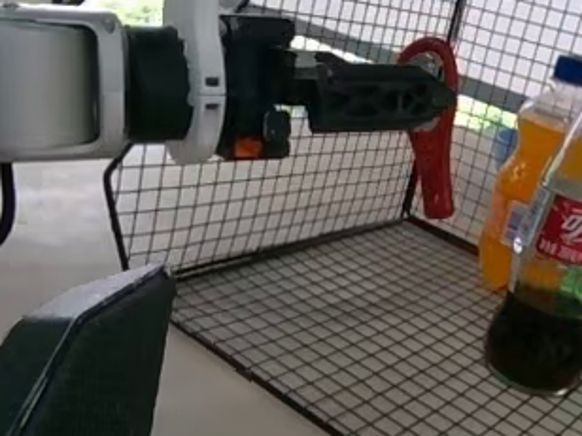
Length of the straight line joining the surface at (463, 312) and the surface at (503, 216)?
Around 6.5 cm, point to point.
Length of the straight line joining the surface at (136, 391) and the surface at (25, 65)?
Around 21.4 cm, point to point.
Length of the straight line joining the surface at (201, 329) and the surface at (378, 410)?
Around 10.0 cm, point to point.
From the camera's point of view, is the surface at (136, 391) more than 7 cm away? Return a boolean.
True
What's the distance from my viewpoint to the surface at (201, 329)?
I'd say 38.4 cm.
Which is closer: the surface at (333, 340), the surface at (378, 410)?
The surface at (378, 410) is closer.
